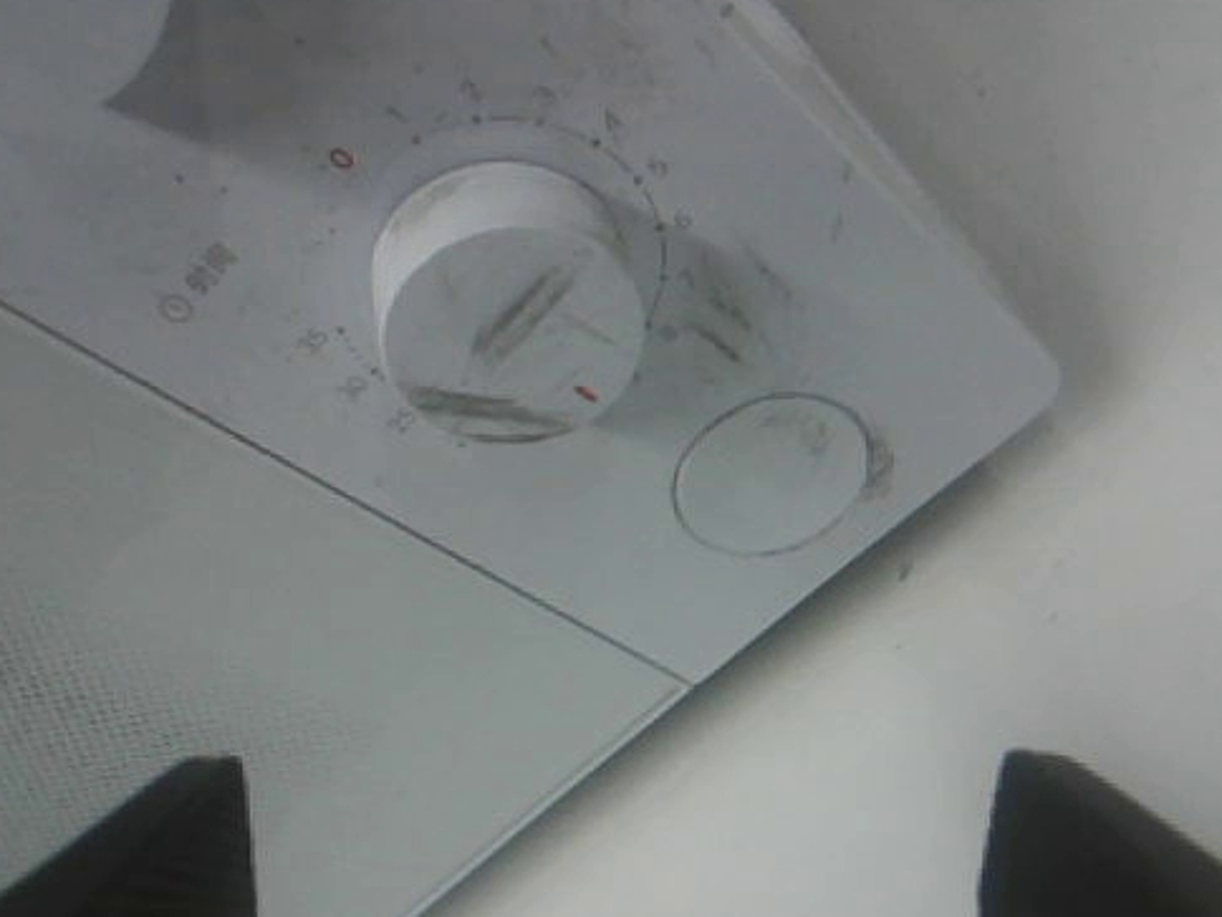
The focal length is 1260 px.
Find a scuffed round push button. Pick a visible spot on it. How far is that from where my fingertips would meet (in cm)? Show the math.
Where the fingertips would meet: pixel (615, 848), depth ~ 12.0 cm
Scuffed round push button: pixel (778, 476), depth ~ 21.7 cm
Forward = object depth - fingertip depth = 21.7 - 12.0 = 9.7 cm
Right of the fingertips ~ 2.8 cm
Down from the fingertips ~ -3.9 cm
Total distance = sqrt(forward**2 + right**2 + down**2) = sqrt(9.7**2 + 2.8**2 + (-3.9)**2) = 10.8 cm
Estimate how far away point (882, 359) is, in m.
0.20
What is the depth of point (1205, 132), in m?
0.25
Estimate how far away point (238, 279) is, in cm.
17.4
